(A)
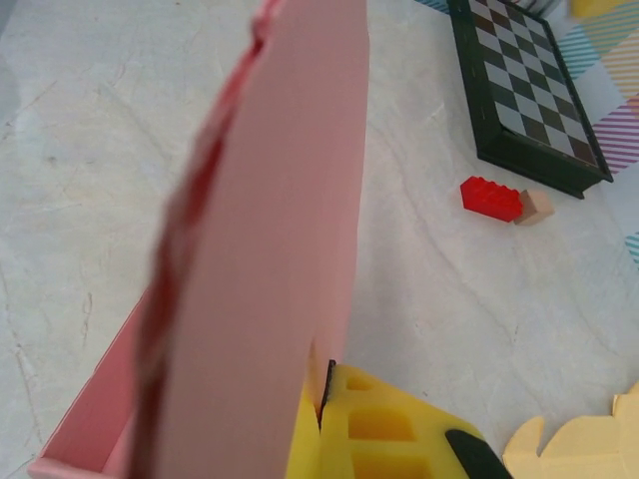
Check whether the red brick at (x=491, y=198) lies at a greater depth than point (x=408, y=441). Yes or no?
yes
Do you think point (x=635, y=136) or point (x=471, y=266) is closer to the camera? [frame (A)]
Pretty sure it's point (x=471, y=266).
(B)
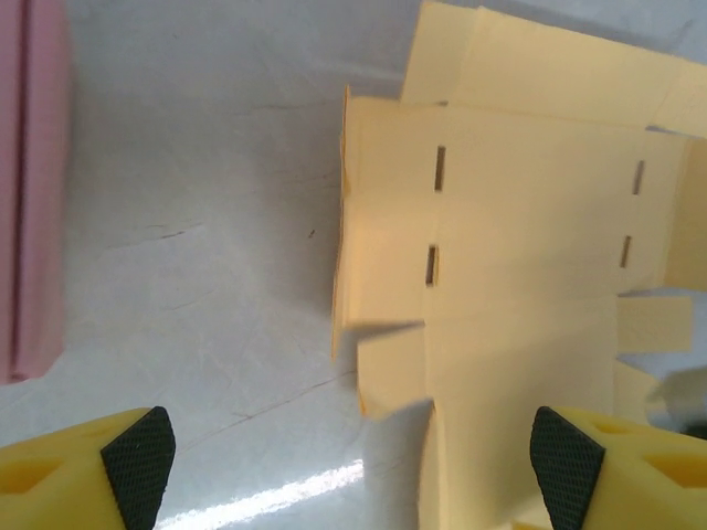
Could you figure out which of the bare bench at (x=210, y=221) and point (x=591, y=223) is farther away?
Point (x=591, y=223) is further away.
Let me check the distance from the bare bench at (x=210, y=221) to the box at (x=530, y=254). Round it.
It comes to 17 cm.
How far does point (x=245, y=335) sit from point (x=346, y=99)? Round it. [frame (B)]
Roughly 11 cm.
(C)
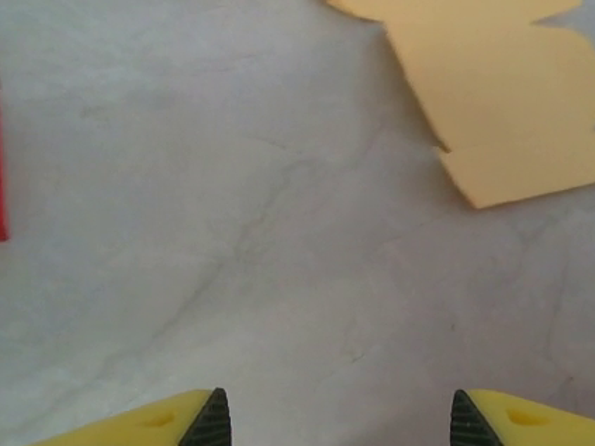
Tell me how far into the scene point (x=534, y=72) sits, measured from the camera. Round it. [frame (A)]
Around 56 cm.
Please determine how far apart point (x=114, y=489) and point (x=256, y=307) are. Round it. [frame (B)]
They're about 11 cm apart.
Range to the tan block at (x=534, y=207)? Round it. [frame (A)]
Close to 42 cm.
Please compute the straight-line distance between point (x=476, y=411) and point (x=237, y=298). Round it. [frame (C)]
Just about 18 cm.
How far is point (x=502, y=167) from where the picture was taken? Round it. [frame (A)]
48 cm, roughly.
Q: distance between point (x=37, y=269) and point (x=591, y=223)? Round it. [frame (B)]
That's roughly 27 cm.
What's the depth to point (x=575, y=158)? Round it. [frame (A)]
That's 48 cm.
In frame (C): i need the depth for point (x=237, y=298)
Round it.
Somewhere near 25 cm.
